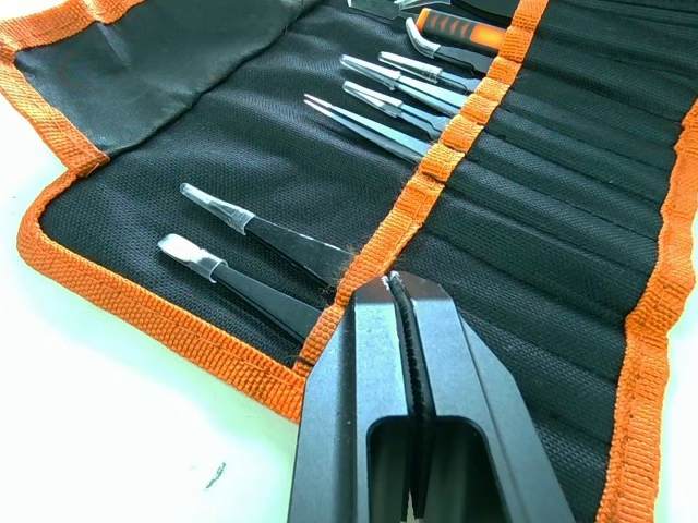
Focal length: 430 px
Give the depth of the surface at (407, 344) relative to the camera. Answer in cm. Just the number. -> 7
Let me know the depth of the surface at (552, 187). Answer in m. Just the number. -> 0.12
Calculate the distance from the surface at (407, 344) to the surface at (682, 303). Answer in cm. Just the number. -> 8
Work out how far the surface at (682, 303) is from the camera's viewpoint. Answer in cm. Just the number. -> 10
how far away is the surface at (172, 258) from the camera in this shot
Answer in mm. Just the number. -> 111
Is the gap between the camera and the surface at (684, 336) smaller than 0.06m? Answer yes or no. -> no
